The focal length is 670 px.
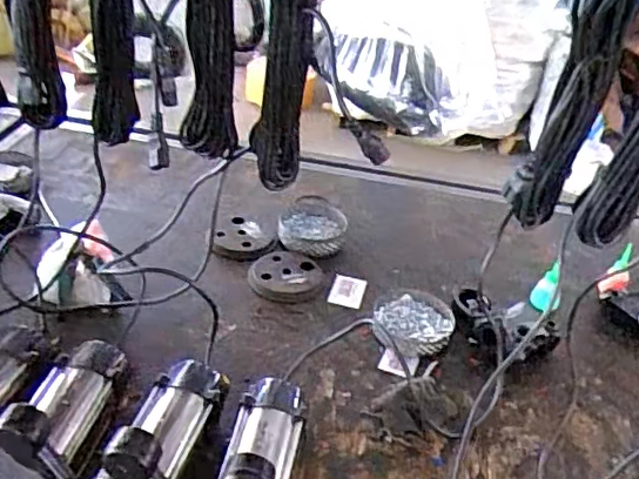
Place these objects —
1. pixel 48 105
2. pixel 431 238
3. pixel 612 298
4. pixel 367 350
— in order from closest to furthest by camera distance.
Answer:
pixel 48 105, pixel 367 350, pixel 612 298, pixel 431 238

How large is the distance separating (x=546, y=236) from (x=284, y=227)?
0.539 metres

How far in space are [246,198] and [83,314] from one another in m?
0.470

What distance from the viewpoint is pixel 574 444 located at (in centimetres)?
96.4

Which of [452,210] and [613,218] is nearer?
[613,218]

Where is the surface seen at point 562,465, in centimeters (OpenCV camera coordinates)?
(33.7, 31.4, 93.6)

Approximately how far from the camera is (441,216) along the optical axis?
142.1cm

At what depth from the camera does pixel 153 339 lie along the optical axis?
1.056m

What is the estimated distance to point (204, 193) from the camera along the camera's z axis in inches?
51.19

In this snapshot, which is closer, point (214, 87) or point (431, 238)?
point (214, 87)

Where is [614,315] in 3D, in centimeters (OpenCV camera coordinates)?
(52.0, 13.3, 118.6)

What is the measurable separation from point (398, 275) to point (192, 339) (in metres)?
0.408

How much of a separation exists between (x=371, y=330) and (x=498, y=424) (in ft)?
0.805

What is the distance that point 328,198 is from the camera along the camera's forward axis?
4.554 feet

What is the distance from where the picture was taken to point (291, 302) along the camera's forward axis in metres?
1.142

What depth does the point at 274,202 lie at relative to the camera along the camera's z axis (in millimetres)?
1410

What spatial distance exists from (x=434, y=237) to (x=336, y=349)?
41.6 cm

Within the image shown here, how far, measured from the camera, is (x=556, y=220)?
1382mm

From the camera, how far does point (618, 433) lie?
100.4 cm

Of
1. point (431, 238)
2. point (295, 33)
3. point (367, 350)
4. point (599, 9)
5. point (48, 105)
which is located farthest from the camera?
point (431, 238)

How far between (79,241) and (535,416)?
763 mm

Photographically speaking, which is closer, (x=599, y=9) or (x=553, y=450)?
(x=599, y=9)

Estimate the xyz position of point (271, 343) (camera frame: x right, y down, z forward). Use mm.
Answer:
(-75, 165, 1067)
